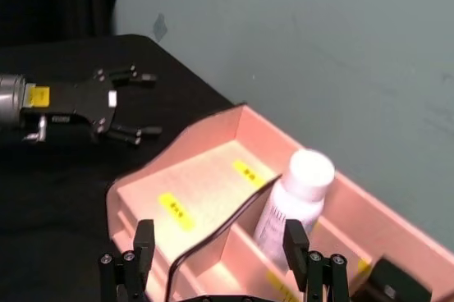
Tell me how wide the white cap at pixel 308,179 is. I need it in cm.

3.2 cm

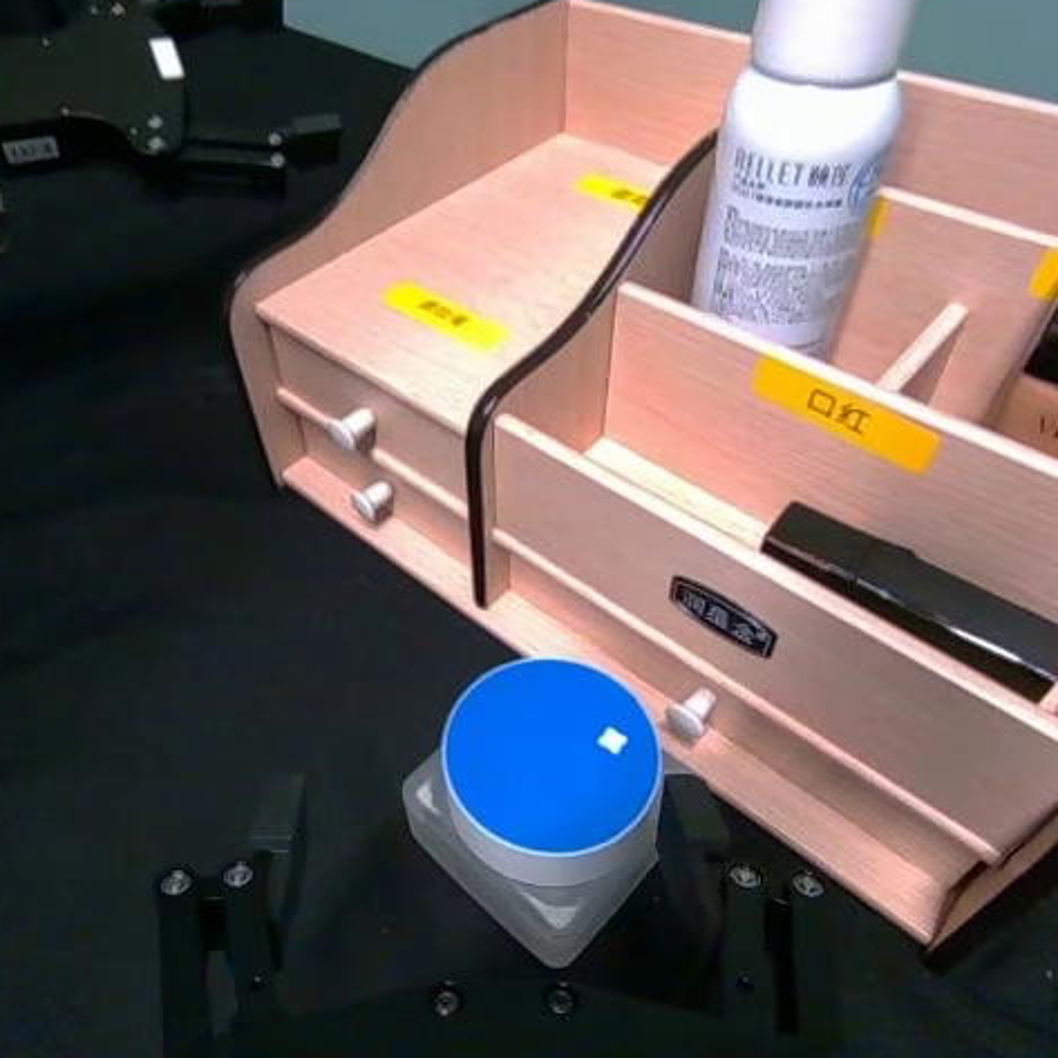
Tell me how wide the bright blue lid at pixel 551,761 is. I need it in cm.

5.3 cm

